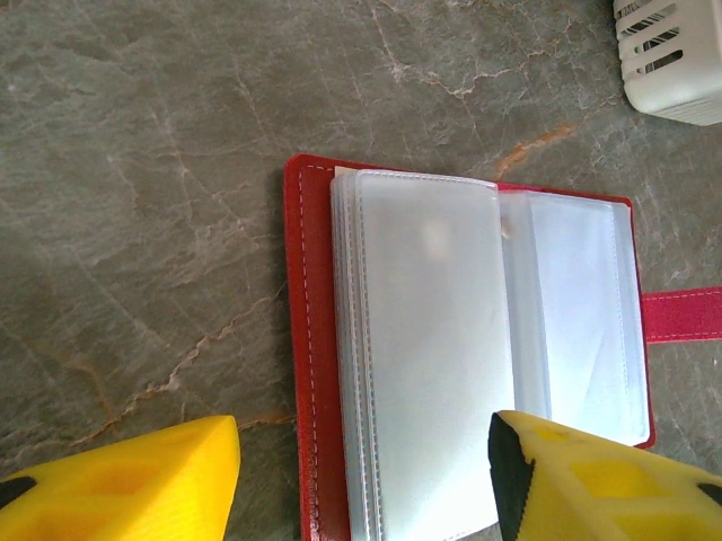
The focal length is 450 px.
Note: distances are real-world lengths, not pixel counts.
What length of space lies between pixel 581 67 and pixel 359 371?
0.17 m

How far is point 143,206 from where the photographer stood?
0.315ft

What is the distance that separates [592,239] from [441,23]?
0.310ft

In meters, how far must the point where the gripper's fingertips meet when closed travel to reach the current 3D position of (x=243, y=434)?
0.03

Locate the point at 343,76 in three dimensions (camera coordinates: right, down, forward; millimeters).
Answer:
(-3, -56, 126)

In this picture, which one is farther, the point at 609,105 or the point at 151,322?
the point at 609,105

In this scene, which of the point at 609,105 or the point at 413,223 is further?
the point at 609,105

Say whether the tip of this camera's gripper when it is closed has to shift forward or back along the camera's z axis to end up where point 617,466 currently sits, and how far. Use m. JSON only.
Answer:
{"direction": "back", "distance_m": 0.026}

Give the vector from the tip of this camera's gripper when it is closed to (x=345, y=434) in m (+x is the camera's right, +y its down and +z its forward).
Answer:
(-0.003, 0.004, 0.011)

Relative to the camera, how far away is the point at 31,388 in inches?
3.27

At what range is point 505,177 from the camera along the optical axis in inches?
6.19

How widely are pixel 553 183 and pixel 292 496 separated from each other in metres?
0.14

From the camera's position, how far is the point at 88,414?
0.287 ft

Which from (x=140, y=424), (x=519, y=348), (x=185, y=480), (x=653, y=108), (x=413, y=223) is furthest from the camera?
(x=653, y=108)

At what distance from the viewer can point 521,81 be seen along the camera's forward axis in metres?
0.17

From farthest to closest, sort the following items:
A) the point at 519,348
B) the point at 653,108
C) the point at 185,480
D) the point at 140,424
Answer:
1. the point at 653,108
2. the point at 519,348
3. the point at 140,424
4. the point at 185,480

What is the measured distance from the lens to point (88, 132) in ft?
0.30

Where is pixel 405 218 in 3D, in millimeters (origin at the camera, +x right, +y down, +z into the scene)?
(13, -14, 114)

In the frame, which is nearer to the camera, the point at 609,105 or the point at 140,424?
the point at 140,424

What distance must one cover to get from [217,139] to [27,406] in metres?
0.07

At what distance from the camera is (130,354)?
9.2 cm

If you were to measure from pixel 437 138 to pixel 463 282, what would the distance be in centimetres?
5.0

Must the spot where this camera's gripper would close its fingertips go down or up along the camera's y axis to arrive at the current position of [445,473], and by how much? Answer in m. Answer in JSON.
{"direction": "down", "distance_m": 0.017}

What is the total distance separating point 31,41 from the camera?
8.8 centimetres

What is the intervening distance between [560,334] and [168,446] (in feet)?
0.41

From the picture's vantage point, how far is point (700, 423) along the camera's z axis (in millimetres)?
214

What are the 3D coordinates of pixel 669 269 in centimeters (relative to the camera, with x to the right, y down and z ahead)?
(15.2, -0.1, 21.3)
